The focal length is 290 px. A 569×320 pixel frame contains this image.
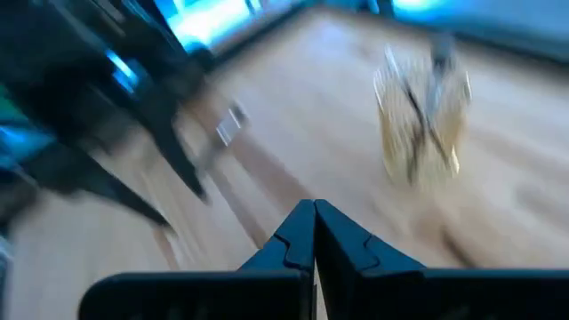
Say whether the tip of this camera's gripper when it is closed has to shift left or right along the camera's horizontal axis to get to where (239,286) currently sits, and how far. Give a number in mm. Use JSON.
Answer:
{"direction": "left", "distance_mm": 17}

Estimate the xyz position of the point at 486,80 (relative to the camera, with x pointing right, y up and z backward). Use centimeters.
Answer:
(25.9, 10.5, -37.8)

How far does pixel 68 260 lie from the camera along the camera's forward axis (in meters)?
0.397

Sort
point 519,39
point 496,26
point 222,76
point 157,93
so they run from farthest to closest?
1. point 222,76
2. point 496,26
3. point 519,39
4. point 157,93

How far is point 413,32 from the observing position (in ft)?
1.604

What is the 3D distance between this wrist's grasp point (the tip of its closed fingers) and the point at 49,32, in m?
0.153

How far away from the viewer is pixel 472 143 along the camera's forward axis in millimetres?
328

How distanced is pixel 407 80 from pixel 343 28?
0.332m

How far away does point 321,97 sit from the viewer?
1.492ft

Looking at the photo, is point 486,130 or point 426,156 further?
point 486,130

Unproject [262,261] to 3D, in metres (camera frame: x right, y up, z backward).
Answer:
(-0.006, -0.022, -0.062)

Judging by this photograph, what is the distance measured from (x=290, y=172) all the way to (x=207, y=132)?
0.184 m

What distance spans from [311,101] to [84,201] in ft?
1.315

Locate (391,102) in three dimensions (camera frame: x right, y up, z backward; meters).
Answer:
(0.099, 0.056, -0.282)

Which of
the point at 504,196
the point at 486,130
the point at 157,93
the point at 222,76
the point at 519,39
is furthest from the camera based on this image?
the point at 222,76

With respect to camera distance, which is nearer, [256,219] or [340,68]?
[256,219]

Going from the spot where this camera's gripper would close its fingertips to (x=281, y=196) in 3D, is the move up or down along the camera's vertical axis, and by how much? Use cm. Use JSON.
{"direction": "down", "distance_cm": 2.7}

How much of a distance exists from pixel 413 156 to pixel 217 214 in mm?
244

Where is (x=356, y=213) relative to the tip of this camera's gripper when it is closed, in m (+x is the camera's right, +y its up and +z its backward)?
(0.062, -0.040, -0.207)

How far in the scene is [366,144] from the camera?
1.219ft

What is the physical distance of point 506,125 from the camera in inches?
12.92

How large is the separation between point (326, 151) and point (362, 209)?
0.098m

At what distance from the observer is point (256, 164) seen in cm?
40.6

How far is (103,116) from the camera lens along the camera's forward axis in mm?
189

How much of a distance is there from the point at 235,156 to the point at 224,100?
145 mm

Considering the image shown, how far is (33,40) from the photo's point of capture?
0.444 ft

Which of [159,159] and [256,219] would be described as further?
[159,159]
